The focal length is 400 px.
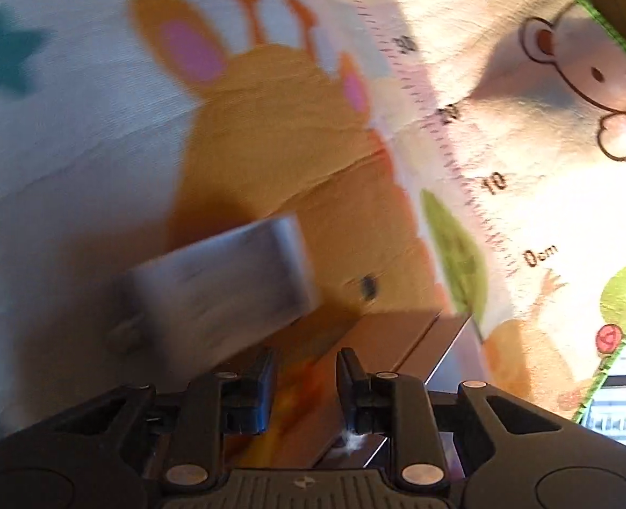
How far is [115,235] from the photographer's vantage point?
14.1cm

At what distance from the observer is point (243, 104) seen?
0.614 ft

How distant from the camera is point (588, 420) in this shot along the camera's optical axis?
2.025 m

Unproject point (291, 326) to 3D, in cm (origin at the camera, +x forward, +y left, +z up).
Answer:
(19.4, 1.0, -3.5)

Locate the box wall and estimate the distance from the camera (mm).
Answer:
[412,335], 174 mm

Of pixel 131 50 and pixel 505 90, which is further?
pixel 505 90

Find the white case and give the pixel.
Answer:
(218, 287)

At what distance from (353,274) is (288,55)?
5.22 inches

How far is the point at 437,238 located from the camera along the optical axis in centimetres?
38.4

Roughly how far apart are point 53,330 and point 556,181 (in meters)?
0.476

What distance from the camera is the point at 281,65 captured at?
20.7cm

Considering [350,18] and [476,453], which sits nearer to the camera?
[476,453]

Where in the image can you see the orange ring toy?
(299,389)

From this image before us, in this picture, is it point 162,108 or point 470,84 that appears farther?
point 470,84

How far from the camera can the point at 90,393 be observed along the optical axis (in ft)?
0.415

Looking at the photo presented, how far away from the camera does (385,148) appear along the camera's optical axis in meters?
0.269

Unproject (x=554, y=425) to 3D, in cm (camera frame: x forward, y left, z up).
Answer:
(6.6, -5.0, -3.5)

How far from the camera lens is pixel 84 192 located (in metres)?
0.134

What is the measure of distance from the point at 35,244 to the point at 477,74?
0.486m

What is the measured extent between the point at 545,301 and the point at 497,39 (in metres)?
0.331
